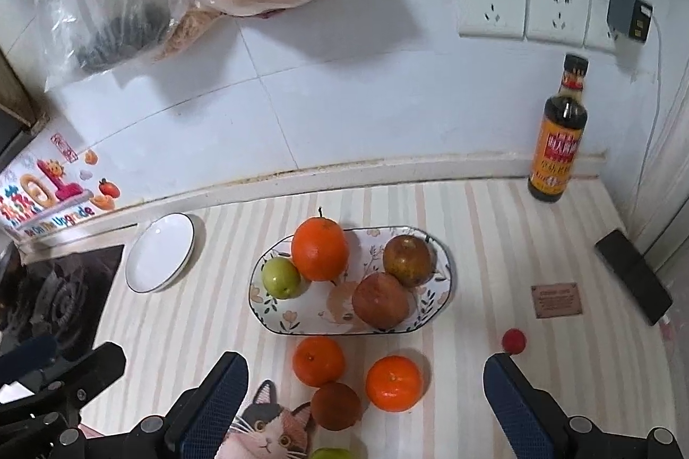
Q: If I drag the orange at [394, 381] straight toward the green apple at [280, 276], which way does it move in the image, right or left?
(1) right (2) left
A: 2
Q: If the green apple were exchanged with the orange at [394, 381], would the green apple have to travel rightward in the camera's view?
(1) no (2) yes
A: 2
Q: In pixel coordinates where y counts downward from the top row, which of the green apple or the orange at [394, 381] has the smaller y value?
(1) the green apple (2) the orange
A: 1
Q: If pixel rows were numbered from the bottom of the photo upward, which of the brown fruit at [380, 300] or the orange at [394, 381] would sit on a higher-numbered row?
(1) the orange (2) the brown fruit
A: 2
